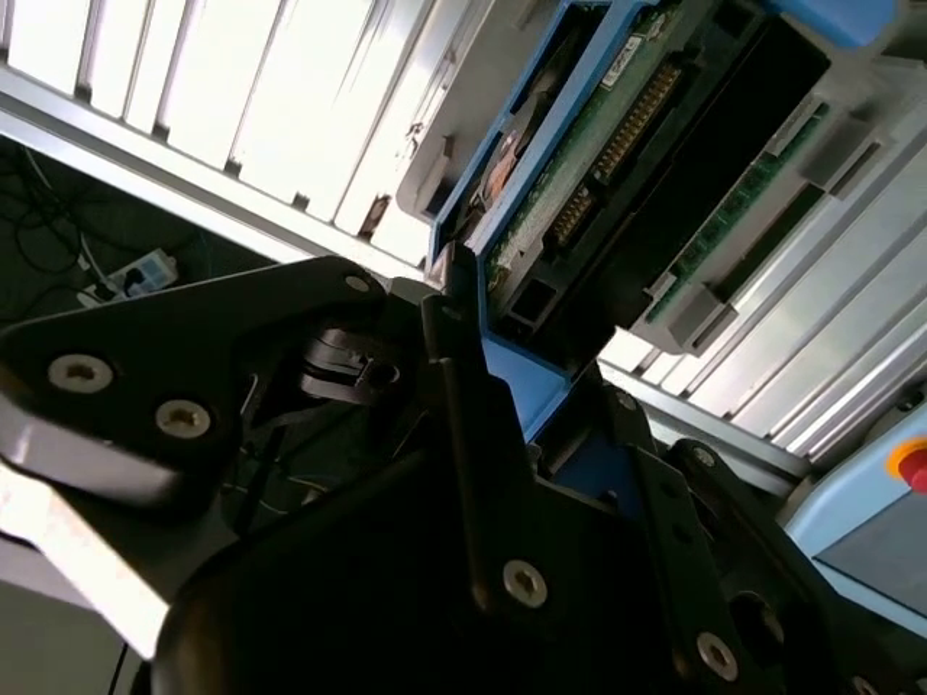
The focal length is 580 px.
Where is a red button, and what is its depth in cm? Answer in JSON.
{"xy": [913, 466], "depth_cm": 36.5}
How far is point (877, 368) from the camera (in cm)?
38.2
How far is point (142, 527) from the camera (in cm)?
6.5
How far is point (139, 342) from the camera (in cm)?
7.5
